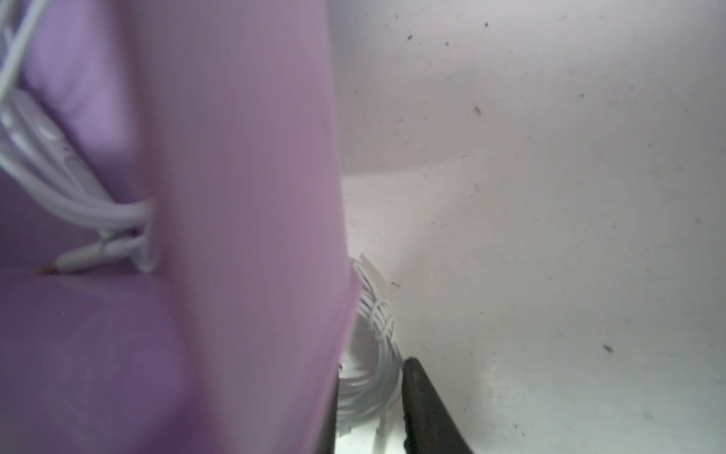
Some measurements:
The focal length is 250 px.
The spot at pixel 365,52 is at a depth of 0.11 m.
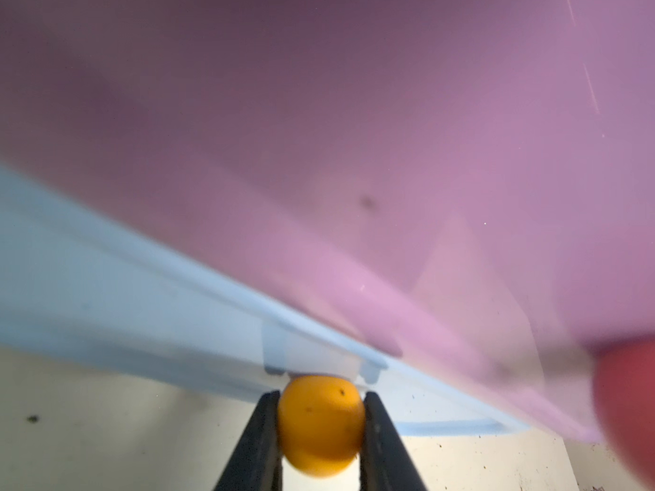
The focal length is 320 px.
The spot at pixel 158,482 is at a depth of 0.09 m.
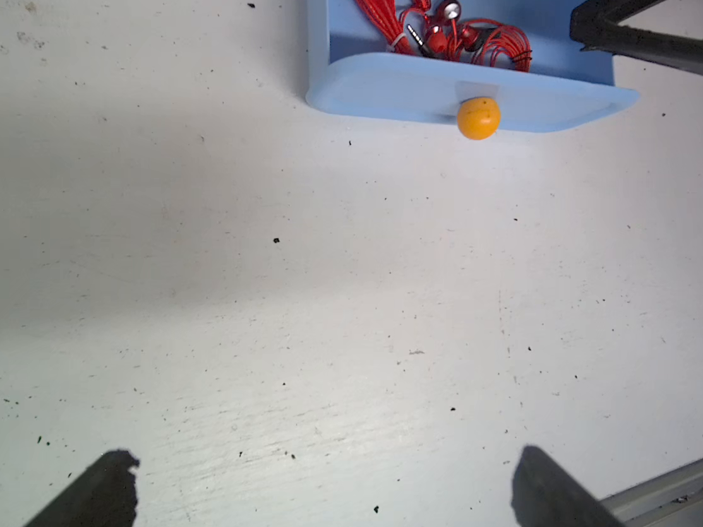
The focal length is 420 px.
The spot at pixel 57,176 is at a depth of 0.19 m.
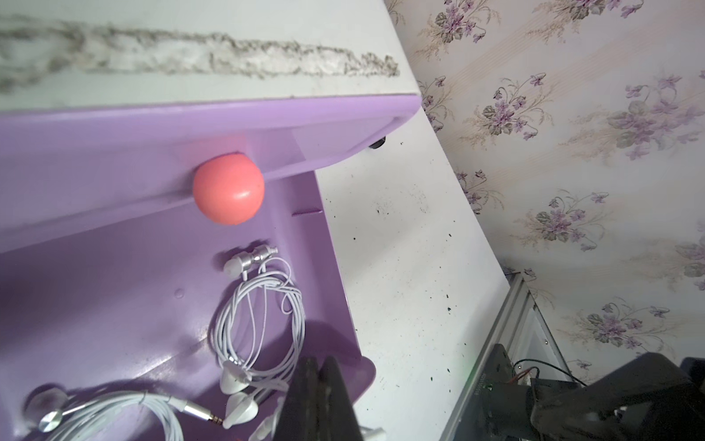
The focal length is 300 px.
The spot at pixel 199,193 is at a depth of 0.09 m.
